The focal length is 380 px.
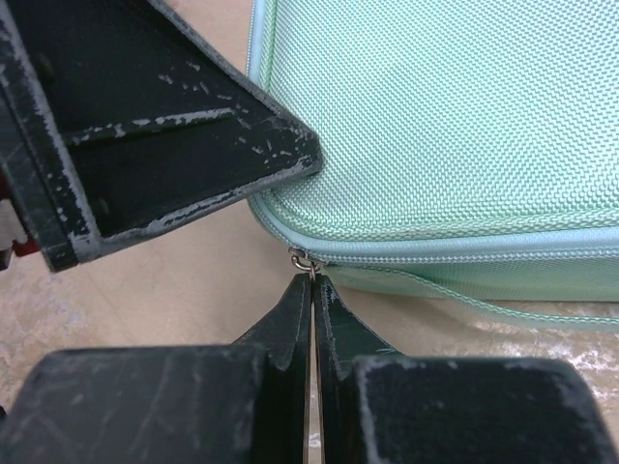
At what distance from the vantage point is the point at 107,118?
84 millimetres

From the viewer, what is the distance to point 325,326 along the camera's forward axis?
0.09 metres

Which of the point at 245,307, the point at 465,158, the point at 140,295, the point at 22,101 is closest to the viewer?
the point at 22,101

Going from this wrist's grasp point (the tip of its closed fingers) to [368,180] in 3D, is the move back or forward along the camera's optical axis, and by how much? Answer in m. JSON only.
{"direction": "back", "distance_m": 0.027}

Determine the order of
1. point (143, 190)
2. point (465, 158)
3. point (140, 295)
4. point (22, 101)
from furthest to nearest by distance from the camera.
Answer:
point (140, 295), point (465, 158), point (143, 190), point (22, 101)

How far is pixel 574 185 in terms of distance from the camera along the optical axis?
0.330 feet

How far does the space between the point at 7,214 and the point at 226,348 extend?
75mm

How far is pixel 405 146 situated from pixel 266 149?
1.73 inches

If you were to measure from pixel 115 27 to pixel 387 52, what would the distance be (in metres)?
0.09

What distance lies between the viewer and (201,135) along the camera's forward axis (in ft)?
0.33

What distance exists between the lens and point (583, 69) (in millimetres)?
109

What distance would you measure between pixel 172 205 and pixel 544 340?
167 millimetres

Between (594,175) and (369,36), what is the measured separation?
0.09m

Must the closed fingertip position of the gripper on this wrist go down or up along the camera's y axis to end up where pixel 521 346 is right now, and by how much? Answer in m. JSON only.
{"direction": "down", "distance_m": 0.031}

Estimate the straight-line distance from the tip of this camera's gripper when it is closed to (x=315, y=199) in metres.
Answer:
0.04

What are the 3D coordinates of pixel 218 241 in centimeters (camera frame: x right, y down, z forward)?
(-6.2, 0.2, 23.7)

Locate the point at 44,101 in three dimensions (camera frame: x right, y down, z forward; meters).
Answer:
(-0.049, -0.025, 0.068)

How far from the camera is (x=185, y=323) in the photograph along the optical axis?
22.6cm

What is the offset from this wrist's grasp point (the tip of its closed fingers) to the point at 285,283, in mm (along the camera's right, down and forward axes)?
(-16, 8, 66)

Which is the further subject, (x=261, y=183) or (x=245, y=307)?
(x=245, y=307)

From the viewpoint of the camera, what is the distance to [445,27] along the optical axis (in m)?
0.13

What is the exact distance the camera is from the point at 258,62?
14.9 cm

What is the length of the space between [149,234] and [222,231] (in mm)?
156

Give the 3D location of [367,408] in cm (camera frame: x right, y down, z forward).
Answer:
(0.4, 1.4, 3.1)

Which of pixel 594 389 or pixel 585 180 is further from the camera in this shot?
pixel 594 389

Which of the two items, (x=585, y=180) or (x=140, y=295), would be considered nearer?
(x=585, y=180)

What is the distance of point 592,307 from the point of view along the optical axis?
0.545 ft
